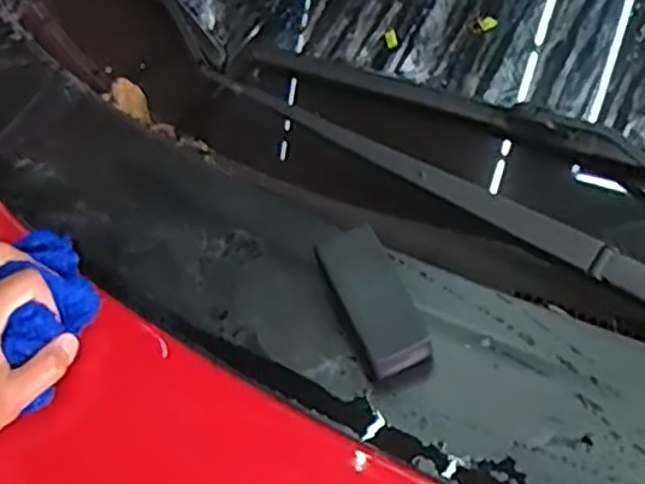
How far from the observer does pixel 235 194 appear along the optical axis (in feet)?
2.240

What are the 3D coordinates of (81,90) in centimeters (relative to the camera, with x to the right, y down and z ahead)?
(-24.4, -15.3, 79.6)

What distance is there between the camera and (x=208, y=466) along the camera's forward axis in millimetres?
536

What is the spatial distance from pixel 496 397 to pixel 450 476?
6.0cm

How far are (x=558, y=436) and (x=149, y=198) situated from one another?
0.394m

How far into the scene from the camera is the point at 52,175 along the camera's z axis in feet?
2.337

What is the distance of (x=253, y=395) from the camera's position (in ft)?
1.798

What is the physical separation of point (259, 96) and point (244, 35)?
0.105m

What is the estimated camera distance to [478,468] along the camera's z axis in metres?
0.471

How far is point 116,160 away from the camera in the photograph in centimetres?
72.5

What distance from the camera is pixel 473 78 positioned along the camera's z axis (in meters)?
0.694

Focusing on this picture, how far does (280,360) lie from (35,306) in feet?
0.588

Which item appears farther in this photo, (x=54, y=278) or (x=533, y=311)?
(x=54, y=278)

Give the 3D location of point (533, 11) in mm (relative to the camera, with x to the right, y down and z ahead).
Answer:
(189, -206, 696)

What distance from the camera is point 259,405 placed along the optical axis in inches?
21.36

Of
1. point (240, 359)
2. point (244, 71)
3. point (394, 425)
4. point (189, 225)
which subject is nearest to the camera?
point (394, 425)

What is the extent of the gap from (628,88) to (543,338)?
0.251 meters

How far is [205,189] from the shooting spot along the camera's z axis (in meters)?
0.697

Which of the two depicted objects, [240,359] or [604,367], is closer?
[604,367]

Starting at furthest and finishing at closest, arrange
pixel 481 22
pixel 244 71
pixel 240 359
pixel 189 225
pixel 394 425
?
pixel 244 71 → pixel 481 22 → pixel 189 225 → pixel 240 359 → pixel 394 425

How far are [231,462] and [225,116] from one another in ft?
1.227

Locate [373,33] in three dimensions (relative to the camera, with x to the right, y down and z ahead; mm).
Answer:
(49, -200, 750)
